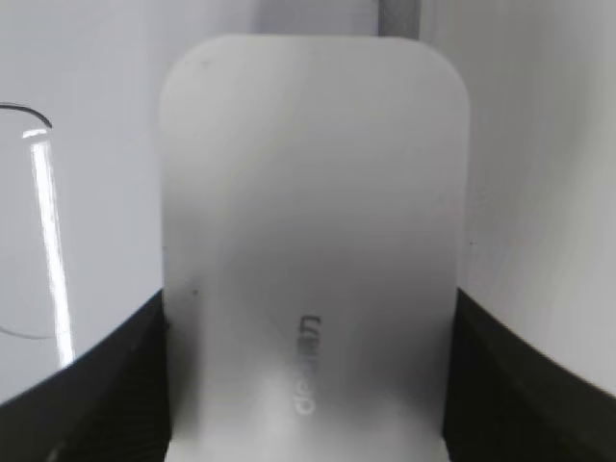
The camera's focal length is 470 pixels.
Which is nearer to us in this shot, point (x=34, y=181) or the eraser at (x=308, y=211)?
the eraser at (x=308, y=211)

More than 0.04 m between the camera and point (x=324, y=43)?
yes

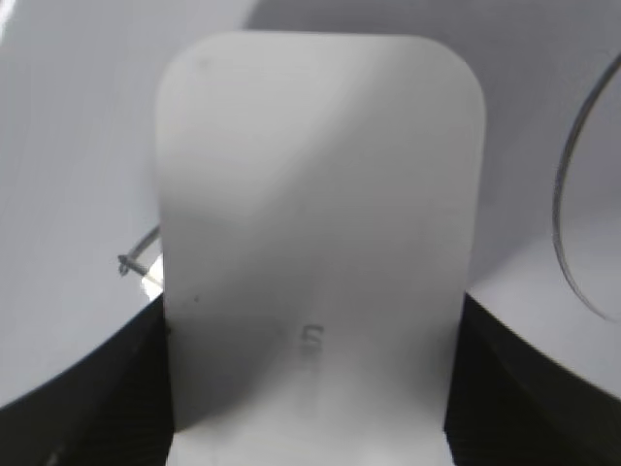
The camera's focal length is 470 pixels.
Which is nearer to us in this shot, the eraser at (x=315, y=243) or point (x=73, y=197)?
the eraser at (x=315, y=243)

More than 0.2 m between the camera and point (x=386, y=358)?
no

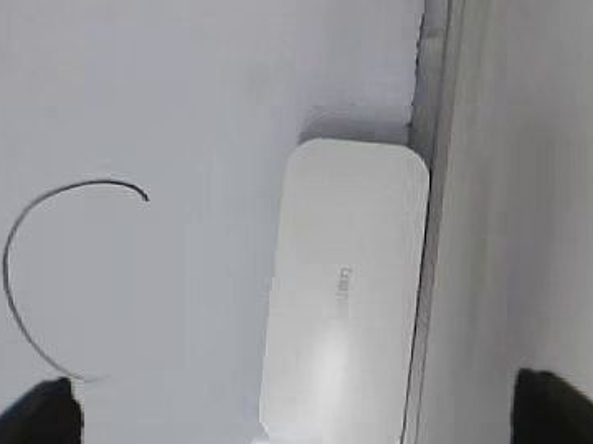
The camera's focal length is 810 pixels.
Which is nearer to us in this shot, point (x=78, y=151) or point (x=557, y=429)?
point (x=557, y=429)

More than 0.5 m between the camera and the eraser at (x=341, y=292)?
no

